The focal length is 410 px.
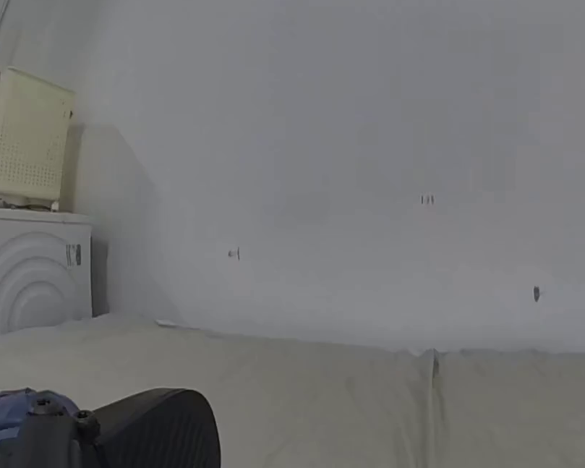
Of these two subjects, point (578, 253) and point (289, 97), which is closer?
point (578, 253)

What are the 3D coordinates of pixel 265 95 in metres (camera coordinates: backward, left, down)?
(-1.406, 0.111, -0.471)

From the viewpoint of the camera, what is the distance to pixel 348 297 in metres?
1.271

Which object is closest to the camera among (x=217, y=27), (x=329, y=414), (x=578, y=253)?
(x=329, y=414)

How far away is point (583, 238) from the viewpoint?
0.995 meters

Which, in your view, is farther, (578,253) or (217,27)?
(217,27)

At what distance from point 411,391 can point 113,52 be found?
1.835m

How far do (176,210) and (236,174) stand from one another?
0.921 feet

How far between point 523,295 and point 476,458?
715 millimetres

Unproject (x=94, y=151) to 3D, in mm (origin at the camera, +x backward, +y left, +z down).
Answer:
(-1737, 908, -327)

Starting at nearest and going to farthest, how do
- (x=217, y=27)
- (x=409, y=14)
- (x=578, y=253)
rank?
(x=578, y=253) → (x=409, y=14) → (x=217, y=27)

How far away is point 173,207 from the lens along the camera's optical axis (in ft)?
5.048

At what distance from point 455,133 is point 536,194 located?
1.042 feet

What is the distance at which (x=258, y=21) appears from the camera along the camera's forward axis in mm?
1441

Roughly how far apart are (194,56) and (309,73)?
51.8cm

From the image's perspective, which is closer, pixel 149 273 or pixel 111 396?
pixel 111 396

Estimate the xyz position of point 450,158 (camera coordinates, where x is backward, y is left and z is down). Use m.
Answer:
(-1.159, -0.469, -0.230)

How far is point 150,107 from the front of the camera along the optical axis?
5.297 feet

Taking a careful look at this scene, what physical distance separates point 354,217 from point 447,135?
1.260 ft

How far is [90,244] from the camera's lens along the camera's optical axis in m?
1.523

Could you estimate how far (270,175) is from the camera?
1386mm

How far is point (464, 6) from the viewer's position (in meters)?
1.146

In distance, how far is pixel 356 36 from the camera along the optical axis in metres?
1.289
